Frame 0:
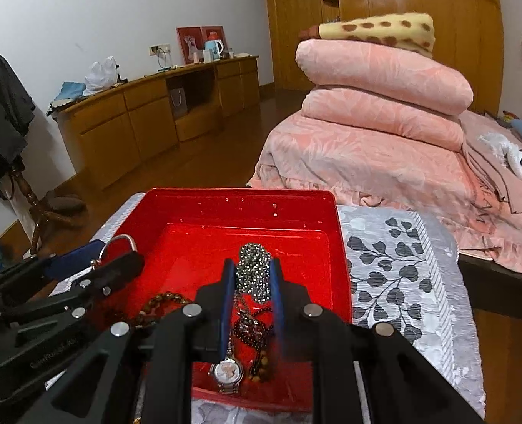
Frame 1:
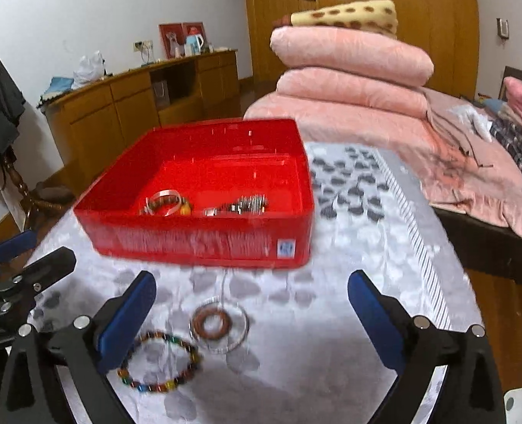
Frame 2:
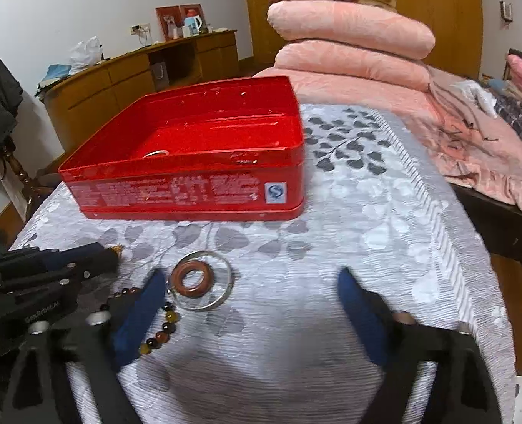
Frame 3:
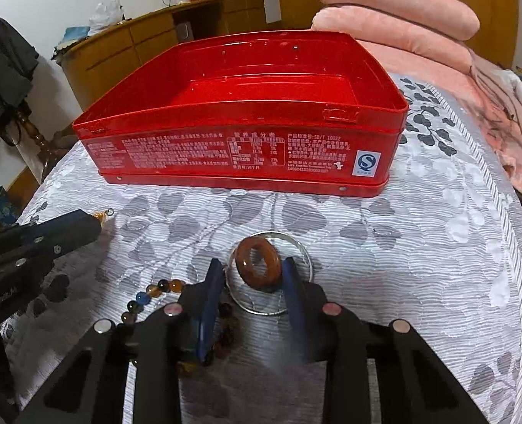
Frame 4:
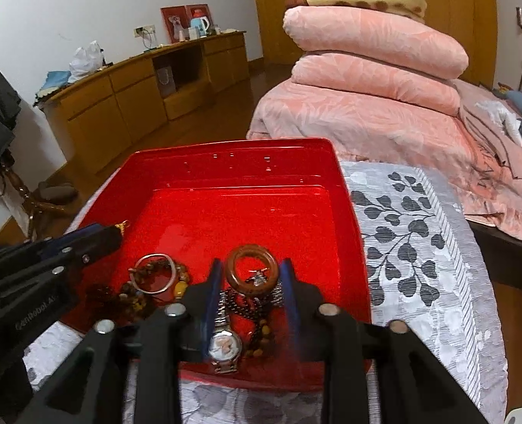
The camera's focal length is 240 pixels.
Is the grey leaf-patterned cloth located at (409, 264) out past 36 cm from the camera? no
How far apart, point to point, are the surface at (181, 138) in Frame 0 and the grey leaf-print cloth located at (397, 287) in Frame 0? 187.5 cm
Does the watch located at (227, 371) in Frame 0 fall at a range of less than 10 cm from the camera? no
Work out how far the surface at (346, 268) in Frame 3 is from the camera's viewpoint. 12.3 cm
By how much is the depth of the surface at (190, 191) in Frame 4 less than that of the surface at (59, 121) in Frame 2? 80.8 cm
